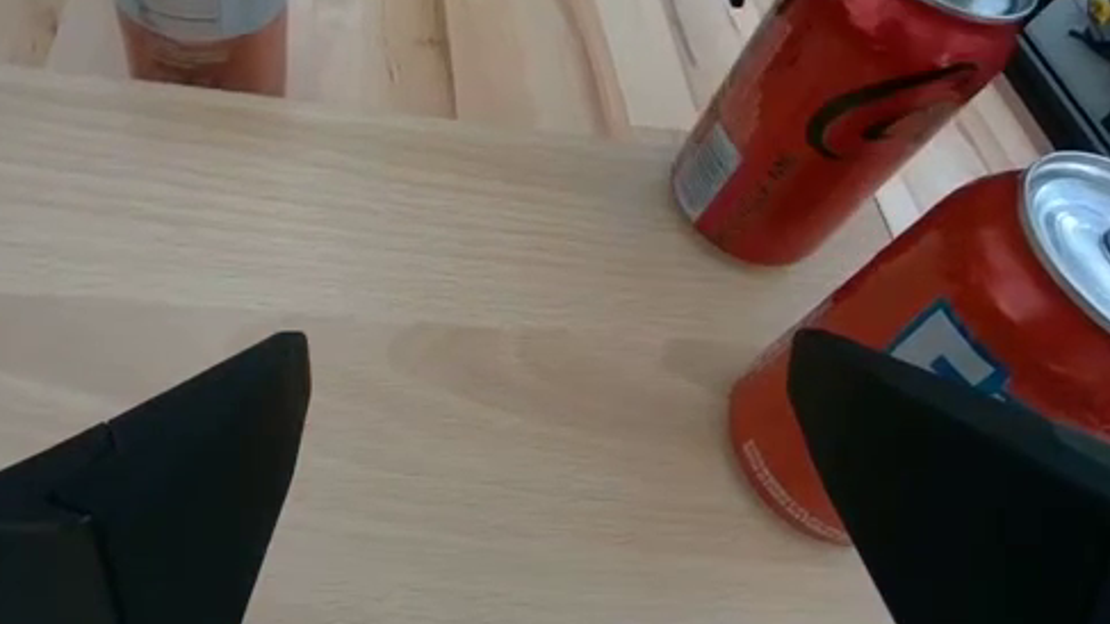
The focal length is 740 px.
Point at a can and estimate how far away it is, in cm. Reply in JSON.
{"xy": [883, 42], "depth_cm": 21.0}
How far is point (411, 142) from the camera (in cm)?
29.5
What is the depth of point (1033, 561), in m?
0.065
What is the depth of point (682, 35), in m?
0.448
